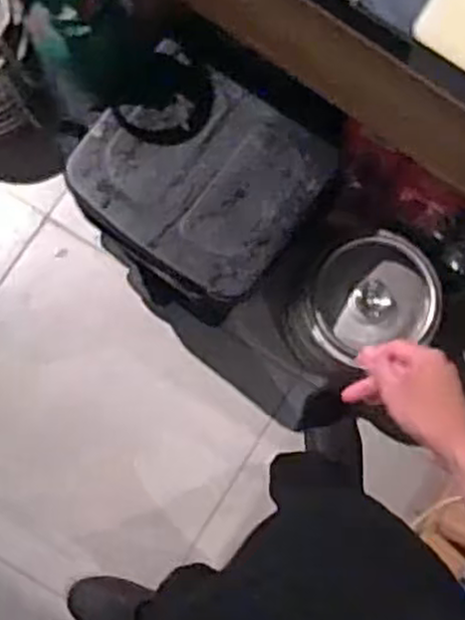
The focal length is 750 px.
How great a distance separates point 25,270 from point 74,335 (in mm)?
155

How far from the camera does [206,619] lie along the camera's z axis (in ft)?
4.14

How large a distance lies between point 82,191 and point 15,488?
2.073 ft

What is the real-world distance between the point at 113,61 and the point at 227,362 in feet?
2.00

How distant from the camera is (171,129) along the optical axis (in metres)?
1.07

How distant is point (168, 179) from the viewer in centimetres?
107.2

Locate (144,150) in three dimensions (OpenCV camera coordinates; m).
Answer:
(-0.122, -0.224, 1.073)

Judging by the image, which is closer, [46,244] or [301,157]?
[301,157]

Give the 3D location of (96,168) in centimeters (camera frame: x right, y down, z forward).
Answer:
(-18.9, -19.6, 106.4)

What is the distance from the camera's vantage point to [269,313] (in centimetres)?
142.7

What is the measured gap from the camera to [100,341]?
4.757ft

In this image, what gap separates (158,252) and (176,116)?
0.20 meters

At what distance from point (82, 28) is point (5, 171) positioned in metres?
0.59

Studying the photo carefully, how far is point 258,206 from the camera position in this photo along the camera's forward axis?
107.6 cm

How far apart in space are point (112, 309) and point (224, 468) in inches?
14.56

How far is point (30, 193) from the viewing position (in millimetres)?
1514

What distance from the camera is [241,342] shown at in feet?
4.72

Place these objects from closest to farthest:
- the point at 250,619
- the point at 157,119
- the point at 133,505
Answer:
1. the point at 157,119
2. the point at 250,619
3. the point at 133,505

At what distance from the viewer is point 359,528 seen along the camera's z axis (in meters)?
1.30

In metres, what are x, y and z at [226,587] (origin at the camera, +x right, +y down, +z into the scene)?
(-0.009, 0.472, 1.273)

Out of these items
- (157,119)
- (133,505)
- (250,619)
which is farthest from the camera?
(133,505)

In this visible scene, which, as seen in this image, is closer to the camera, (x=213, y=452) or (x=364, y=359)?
(x=364, y=359)

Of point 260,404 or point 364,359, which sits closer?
point 364,359
